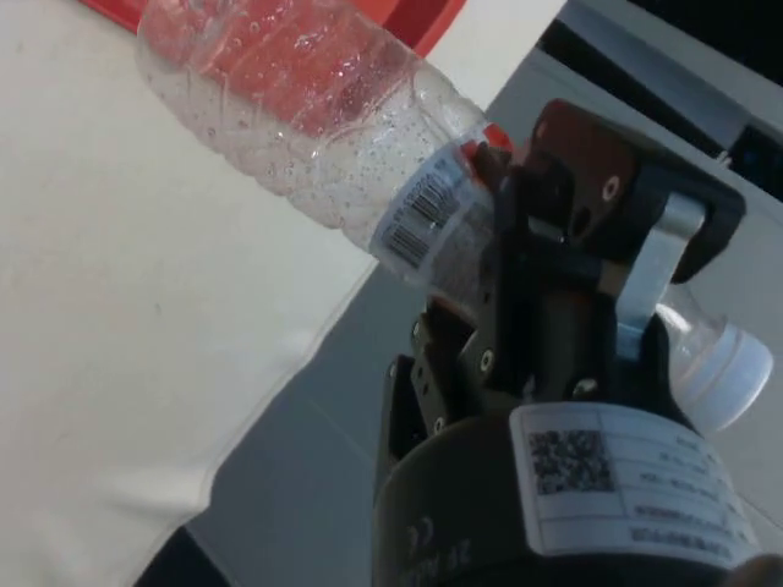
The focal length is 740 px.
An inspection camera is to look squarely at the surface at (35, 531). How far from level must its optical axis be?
90°
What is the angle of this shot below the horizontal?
23°
